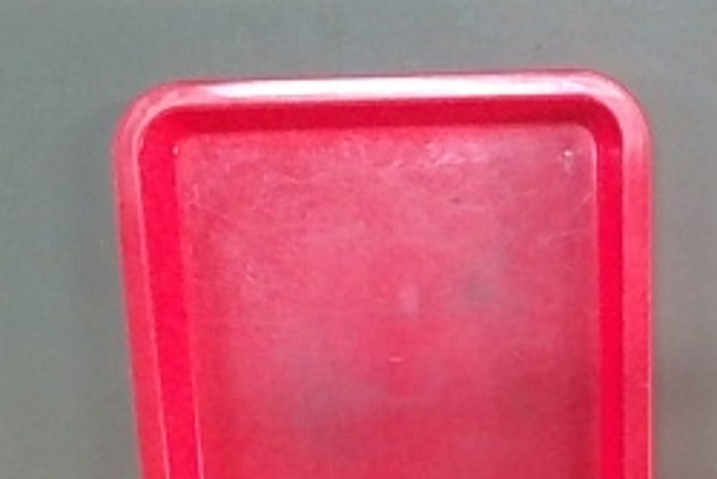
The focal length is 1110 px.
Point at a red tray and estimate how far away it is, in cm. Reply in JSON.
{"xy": [385, 276], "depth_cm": 58.3}
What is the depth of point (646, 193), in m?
0.549
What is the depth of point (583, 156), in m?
0.571
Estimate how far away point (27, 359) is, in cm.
59.3
